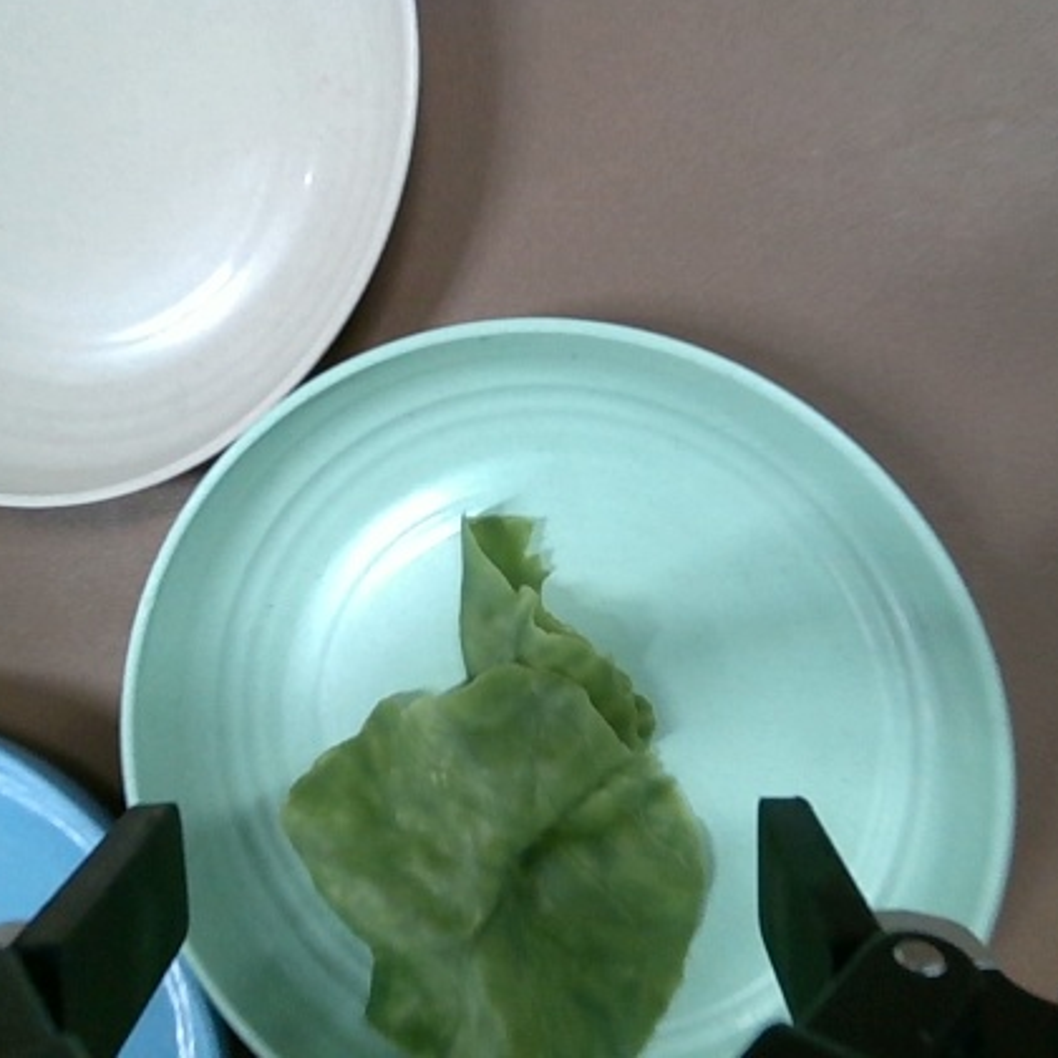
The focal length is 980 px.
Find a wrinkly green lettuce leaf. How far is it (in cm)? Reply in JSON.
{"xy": [510, 845], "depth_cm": 21.1}
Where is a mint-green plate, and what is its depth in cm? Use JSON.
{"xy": [832, 580], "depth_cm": 21.0}
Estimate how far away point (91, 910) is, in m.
0.12
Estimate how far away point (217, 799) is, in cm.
23.6
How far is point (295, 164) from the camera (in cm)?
23.2
